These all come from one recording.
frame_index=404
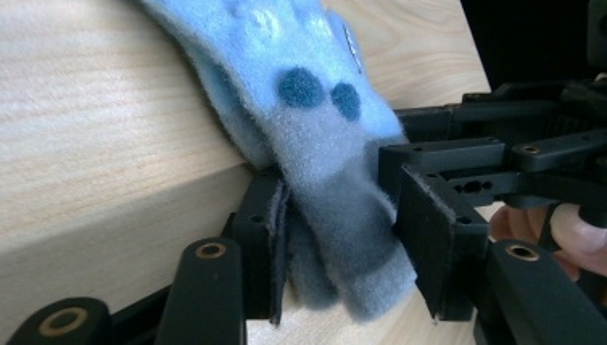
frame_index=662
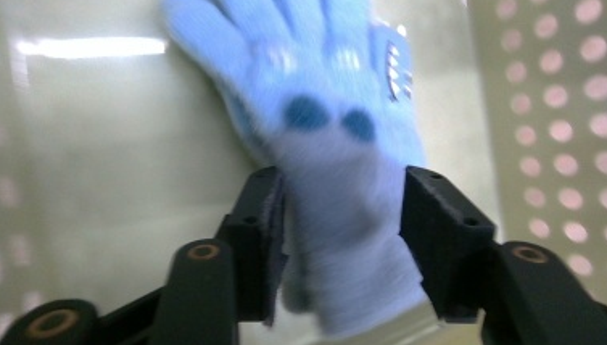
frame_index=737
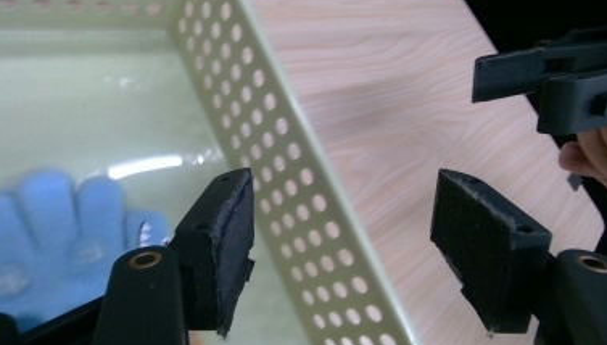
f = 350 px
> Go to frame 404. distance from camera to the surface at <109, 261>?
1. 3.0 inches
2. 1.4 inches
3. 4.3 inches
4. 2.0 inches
1. 3.0 inches
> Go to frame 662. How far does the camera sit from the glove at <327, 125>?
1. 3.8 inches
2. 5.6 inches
1. 3.8 inches
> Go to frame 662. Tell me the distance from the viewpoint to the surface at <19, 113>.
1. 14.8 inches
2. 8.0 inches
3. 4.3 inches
3. 4.3 inches
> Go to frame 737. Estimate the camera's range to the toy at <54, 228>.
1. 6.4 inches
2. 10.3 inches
1. 6.4 inches
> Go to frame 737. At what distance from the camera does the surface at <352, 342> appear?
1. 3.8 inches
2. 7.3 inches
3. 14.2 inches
2. 7.3 inches
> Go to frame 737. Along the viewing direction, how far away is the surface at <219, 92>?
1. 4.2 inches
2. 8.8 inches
2. 8.8 inches
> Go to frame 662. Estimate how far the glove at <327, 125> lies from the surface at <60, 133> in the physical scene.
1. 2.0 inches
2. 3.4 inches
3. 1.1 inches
2. 3.4 inches
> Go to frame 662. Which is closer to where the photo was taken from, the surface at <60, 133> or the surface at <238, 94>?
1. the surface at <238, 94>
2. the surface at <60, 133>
1. the surface at <238, 94>
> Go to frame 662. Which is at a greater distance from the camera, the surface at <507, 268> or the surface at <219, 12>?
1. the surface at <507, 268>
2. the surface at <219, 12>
2. the surface at <219, 12>
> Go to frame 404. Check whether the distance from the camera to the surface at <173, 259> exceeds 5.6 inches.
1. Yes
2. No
2. No
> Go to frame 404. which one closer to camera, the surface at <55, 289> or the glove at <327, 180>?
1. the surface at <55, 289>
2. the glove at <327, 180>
1. the surface at <55, 289>
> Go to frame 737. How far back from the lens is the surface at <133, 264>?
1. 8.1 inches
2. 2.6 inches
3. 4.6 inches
2. 2.6 inches
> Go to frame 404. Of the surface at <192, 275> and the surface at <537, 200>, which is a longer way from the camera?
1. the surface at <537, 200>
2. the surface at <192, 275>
1. the surface at <537, 200>
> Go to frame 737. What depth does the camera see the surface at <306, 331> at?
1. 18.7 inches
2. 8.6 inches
2. 8.6 inches
